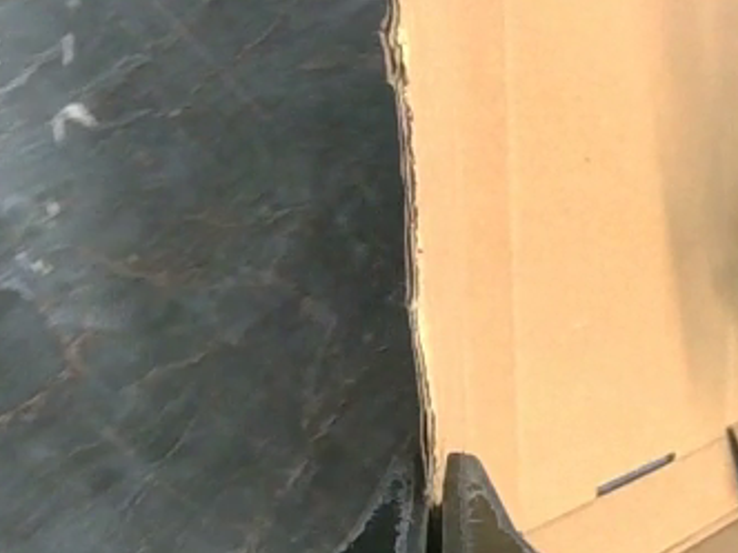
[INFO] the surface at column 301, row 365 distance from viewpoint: 0.276 meters
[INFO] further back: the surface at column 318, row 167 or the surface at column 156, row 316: the surface at column 318, row 167
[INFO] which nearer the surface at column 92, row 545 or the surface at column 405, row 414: the surface at column 92, row 545
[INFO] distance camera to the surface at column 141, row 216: 0.258 meters
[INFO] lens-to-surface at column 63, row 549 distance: 0.225 meters
